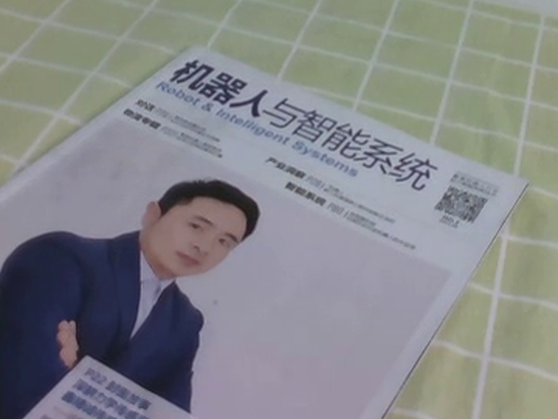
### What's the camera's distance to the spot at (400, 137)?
Looks like 50.9cm.

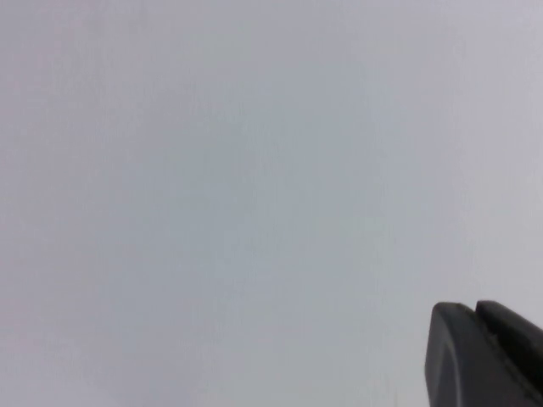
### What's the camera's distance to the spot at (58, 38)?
Looks like 46.5cm.

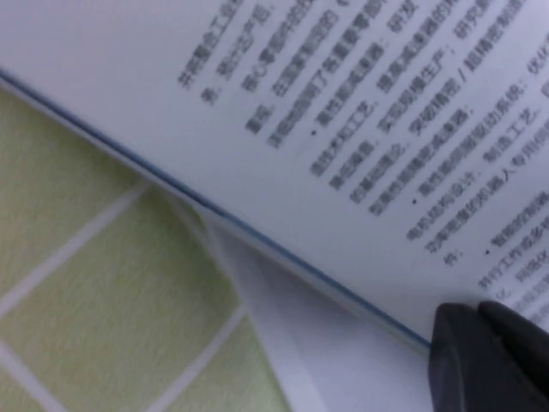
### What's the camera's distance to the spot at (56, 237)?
Looks like 14.0cm.

